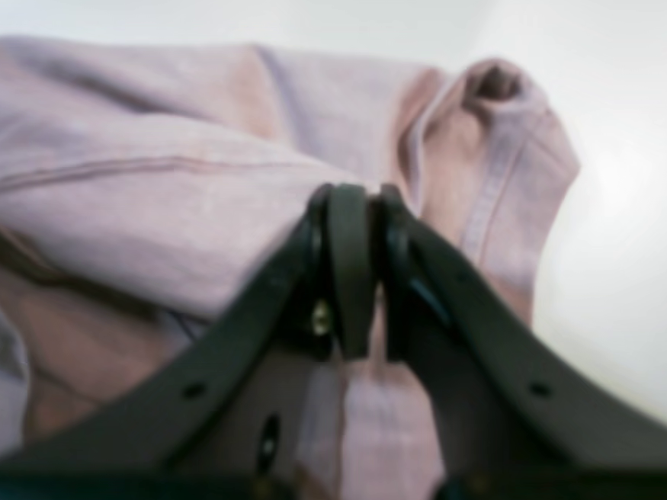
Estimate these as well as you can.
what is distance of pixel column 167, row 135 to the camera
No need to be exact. around 15 cm
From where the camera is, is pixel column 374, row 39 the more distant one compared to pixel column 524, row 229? yes
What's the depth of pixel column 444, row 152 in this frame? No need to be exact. around 14 cm
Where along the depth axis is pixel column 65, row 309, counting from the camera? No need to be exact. around 15 cm
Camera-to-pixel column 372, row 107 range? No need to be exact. around 15 cm
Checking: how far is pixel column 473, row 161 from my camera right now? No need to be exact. around 14 cm
